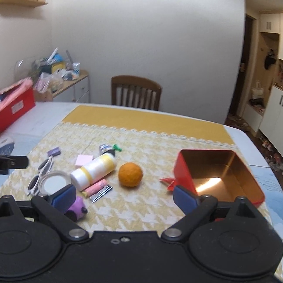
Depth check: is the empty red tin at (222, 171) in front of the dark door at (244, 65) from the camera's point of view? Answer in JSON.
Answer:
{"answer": true}
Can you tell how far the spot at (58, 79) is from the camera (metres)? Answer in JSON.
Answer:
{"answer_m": 0.838}
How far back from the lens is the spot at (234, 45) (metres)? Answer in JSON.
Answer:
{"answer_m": 1.012}
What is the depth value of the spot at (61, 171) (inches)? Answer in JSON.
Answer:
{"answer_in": 13.2}
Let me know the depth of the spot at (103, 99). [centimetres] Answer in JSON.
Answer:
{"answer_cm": 138.7}
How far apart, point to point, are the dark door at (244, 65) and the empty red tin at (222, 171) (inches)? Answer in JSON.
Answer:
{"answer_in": 120.2}
